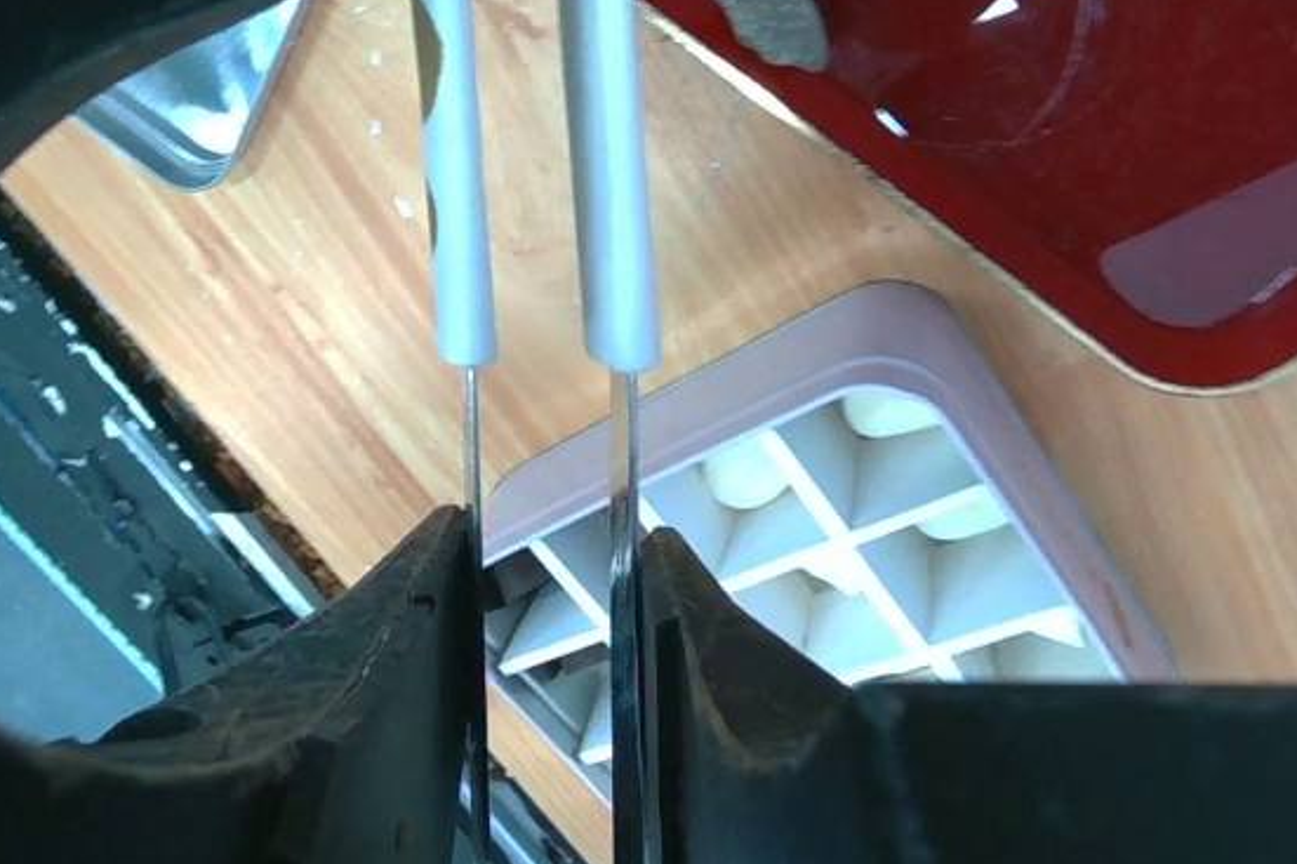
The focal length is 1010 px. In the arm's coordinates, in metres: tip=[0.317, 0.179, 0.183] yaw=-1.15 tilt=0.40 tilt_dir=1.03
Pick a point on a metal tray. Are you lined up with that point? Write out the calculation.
Metal tray: pixel (173, 116)
Where the gripper would land: (719, 175)
Error right in the picture ~ -0.176 m
Error up in the picture ~ 0.008 m
Picture right, in the arm's axes = (cos(yaw), sin(yaw)) = (cos(-1.15), sin(-1.15)) = (0.408, -0.913)
Picture up, in the arm's axes = (-sin(yaw), cos(yaw)) = (0.913, 0.408)
Move = error right * picture right + error up * picture up = -0.176 * (0.408, -0.913) + 0.008 * (0.913, 0.408) = (-0.065, 0.164) m
Target = tip + move = (0.317, 0.179) + (-0.065, 0.164) = (0.252, 0.343) m
Distance to move = sqrt((-0.065)**2 + 0.164**2) = 0.176 m
Lined up (within 0.02 m)? 0.176 >= 0.02, so no
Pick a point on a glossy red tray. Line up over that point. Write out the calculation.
Glossy red tray: pixel (1213, 74)
Where the gripper would land: (719, 175)
Error right in the picture ~ 0.118 m
Error up in the picture ~ 0.035 m
Picture right, in the arm's axes = (cos(yaw), sin(yaw)) = (cos(-1.15), sin(-1.15)) = (0.408, -0.913)
Picture up, in the arm's axes = (-sin(yaw), cos(yaw)) = (0.913, 0.408)
Move = error right * picture right + error up * picture up = 0.118 * (0.408, -0.913) + 0.035 * (0.913, 0.408) = (0.080, -0.093) m
Target = tip + move = (0.317, 0.179) + (0.080, -0.093) = (0.397, 0.086) m
Distance to move = sqrt(0.080**2 + (-0.093)**2) = 0.123 m
Already lined up (within 0.02 m)? 0.123 >= 0.02, so no
